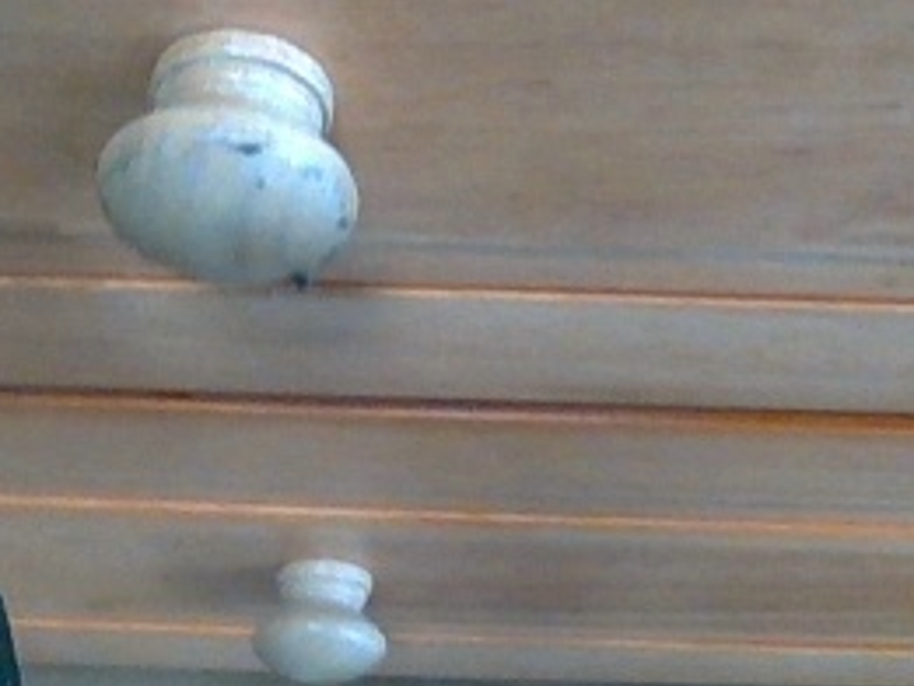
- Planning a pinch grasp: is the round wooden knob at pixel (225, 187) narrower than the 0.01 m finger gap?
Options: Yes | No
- No
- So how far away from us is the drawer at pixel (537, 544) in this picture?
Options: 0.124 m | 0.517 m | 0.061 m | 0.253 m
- 0.253 m
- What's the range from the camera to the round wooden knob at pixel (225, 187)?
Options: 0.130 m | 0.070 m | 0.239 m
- 0.130 m
